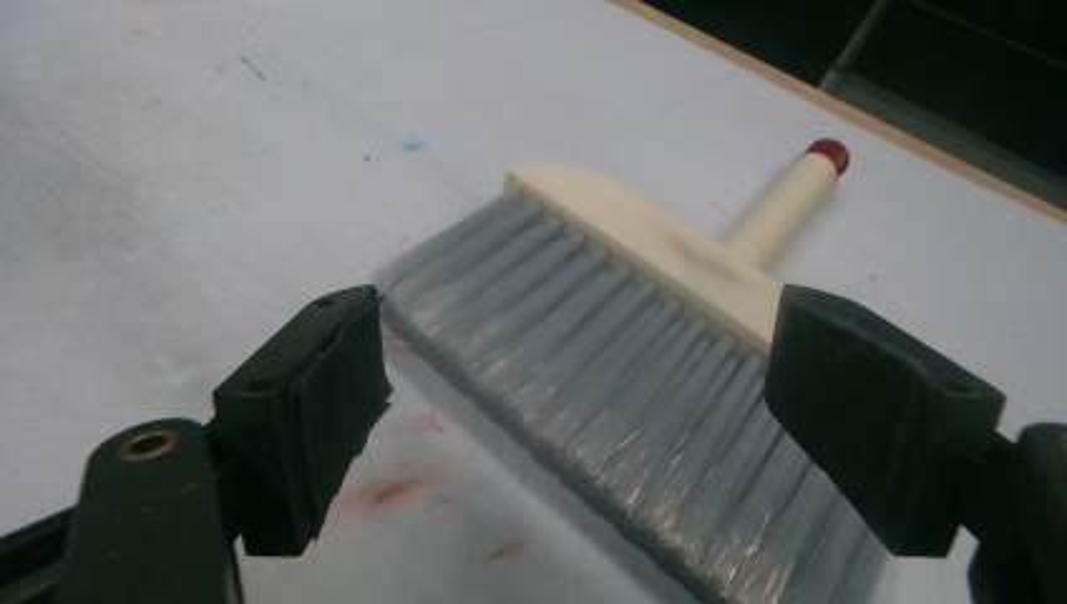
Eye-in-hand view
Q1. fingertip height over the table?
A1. I'd estimate 0.050 m.

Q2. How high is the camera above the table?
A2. The camera is at 0.132 m.

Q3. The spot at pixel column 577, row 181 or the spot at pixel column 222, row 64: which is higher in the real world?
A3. It's the spot at pixel column 577, row 181.

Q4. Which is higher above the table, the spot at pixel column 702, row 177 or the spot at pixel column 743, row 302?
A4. It's the spot at pixel column 743, row 302.

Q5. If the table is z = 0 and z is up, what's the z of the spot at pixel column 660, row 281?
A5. Its height is 0.021 m.

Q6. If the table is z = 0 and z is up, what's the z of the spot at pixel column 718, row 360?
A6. It's 0.017 m up.

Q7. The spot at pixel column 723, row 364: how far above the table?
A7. It's 0.016 m up.

